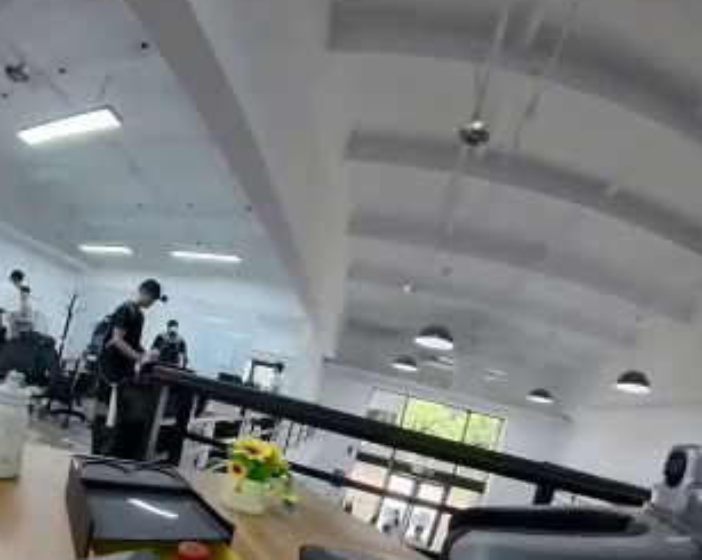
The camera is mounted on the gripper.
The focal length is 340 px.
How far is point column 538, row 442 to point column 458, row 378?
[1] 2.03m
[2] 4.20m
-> [1] 2.03m
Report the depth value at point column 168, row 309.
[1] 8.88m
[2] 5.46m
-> [2] 5.46m
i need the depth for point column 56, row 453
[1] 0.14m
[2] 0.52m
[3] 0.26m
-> [2] 0.52m
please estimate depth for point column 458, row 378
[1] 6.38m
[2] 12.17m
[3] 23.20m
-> [1] 6.38m
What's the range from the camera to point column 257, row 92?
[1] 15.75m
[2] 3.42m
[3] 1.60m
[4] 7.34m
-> [3] 1.60m
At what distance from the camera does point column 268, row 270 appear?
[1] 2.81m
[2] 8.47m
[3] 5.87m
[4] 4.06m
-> [3] 5.87m
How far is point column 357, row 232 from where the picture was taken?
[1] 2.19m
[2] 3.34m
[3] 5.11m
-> [3] 5.11m
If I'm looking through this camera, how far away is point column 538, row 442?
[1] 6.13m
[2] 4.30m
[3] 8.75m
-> [1] 6.13m
